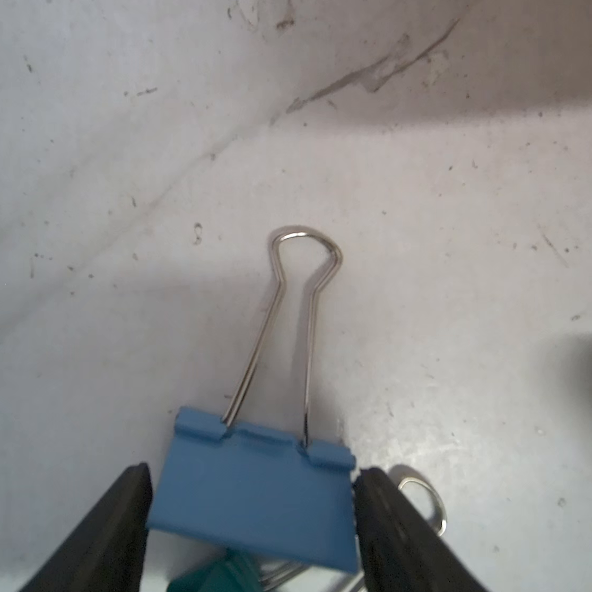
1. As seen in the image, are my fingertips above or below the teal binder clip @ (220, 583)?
Above
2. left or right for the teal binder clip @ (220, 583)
Left
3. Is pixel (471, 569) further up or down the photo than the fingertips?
Down
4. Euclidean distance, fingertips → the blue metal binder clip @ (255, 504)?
0.006 meters
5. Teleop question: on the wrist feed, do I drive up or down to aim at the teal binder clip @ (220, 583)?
Down
